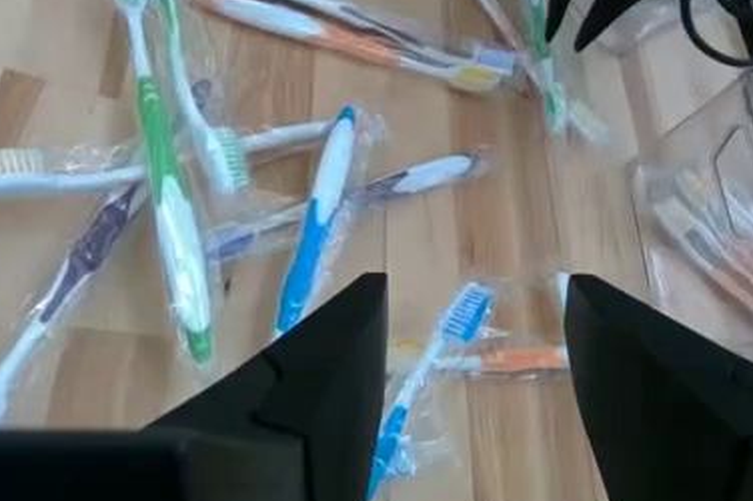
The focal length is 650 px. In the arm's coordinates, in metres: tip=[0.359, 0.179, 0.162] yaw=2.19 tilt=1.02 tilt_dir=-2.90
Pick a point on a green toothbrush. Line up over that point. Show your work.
Green toothbrush: pixel (173, 209)
Where the gripper would land: (197, 455)
Error right in the image: about -0.031 m
Error up in the image: about 0.081 m
Image right, in the arm's axes = (cos(yaw), sin(yaw)) = (cos(2.19), sin(2.19)) = (-0.580, 0.814)
Image up, in the arm's axes = (-sin(yaw), cos(yaw)) = (-0.814, -0.580)
Move = error right * image right + error up * image up = -0.031 * (-0.580, 0.814) + 0.081 * (-0.814, -0.580) = (-0.048, -0.072) m
New position = tip + move = (0.359, 0.179) + (-0.048, -0.072) = (0.311, 0.107) m
Length of the move = sqrt((-0.048)^2 + (-0.072)^2) = 0.087 m
Lined up already (within 0.02 m)? 0.087 >= 0.02, so no
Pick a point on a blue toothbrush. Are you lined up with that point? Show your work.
Blue toothbrush: pixel (339, 149)
Where the gripper would land: (197, 455)
Error right in the image: about 0.035 m
Error up in the image: about 0.133 m
Image right, in the arm's axes = (cos(yaw), sin(yaw)) = (cos(2.19), sin(2.19)) = (-0.580, 0.814)
Image up, in the arm's axes = (-sin(yaw), cos(yaw)) = (-0.814, -0.580)
Move = error right * image right + error up * image up = 0.035 * (-0.580, 0.814) + 0.133 * (-0.814, -0.580) = (-0.129, -0.049) m
New position = tip + move = (0.359, 0.179) + (-0.129, -0.049) = (0.230, 0.130) m
Length of the move = sqrt((-0.129)^2 + (-0.049)^2) = 0.138 m
Lined up (within 0.02 m)? 0.138 >= 0.02, so no
